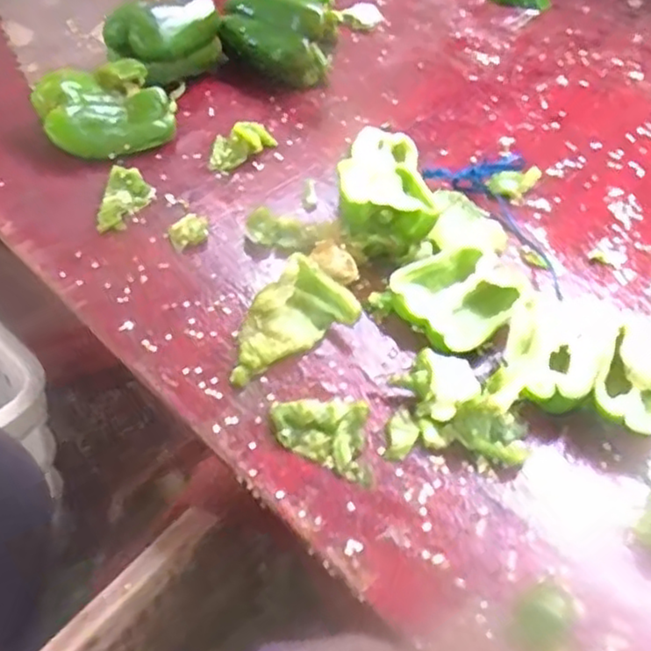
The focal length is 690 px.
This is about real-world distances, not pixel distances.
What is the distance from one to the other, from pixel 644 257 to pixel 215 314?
0.383m

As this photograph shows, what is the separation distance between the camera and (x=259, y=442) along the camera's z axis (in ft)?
1.515

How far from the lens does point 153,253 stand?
576 mm

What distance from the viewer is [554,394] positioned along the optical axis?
47.8 centimetres

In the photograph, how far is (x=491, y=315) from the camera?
541 mm

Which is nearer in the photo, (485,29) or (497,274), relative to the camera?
(497,274)

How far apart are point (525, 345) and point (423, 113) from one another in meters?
0.370

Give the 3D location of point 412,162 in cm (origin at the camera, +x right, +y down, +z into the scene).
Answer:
(8.2, -15.3, 65.8)

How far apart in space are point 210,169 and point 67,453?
0.334 meters

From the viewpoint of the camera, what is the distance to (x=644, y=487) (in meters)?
0.469

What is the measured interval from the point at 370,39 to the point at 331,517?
663mm

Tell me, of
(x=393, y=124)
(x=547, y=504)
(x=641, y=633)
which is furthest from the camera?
(x=393, y=124)

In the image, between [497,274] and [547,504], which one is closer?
[547,504]

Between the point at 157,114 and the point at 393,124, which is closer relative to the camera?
the point at 157,114

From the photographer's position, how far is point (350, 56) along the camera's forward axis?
84.2 centimetres

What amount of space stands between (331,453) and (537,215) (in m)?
0.340

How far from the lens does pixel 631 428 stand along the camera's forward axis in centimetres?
46.7

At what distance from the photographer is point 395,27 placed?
0.912m

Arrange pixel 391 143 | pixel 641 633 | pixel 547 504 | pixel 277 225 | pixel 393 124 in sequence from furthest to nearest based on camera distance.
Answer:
1. pixel 393 124
2. pixel 391 143
3. pixel 277 225
4. pixel 547 504
5. pixel 641 633

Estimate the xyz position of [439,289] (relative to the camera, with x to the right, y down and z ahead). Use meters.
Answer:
(0.090, -0.028, 0.558)

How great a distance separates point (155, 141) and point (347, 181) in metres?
0.209

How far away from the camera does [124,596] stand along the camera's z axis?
0.442m

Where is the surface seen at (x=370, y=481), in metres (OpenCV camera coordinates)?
(0.029, 0.100, 0.448)
